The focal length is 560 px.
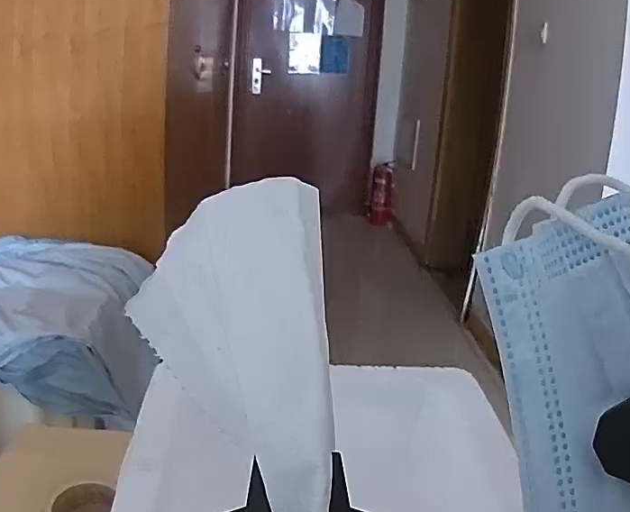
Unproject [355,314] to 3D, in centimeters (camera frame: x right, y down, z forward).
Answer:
(18.5, 26.4, 252.1)

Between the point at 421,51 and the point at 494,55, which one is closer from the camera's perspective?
the point at 494,55

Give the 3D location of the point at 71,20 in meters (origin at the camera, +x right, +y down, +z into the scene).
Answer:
(-0.647, -0.662, 1.317)

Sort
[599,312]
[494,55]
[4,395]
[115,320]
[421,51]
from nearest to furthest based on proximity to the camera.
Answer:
[599,312] < [4,395] < [115,320] < [494,55] < [421,51]

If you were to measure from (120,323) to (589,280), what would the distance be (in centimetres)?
130.7

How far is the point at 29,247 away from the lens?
57.17 inches

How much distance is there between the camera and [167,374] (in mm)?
275

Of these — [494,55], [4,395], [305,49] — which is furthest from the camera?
[305,49]

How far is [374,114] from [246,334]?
3.995 m

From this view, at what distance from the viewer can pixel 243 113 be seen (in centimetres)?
385.7

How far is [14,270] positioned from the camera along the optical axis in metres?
1.345

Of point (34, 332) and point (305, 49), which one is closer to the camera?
point (34, 332)

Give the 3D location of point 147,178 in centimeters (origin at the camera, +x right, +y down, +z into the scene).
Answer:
(-46.3, -22.4, 149.2)

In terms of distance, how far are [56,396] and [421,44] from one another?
3066 millimetres

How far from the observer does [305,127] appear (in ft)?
12.895

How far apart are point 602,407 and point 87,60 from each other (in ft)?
5.033

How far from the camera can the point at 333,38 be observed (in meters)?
3.733

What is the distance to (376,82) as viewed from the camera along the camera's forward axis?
3.857m

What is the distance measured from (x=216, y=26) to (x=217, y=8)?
0.308ft

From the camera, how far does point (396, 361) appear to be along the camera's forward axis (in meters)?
2.139

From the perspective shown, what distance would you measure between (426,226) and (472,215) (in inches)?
11.47

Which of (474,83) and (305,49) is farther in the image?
(305,49)

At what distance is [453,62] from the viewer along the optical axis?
9.095 ft
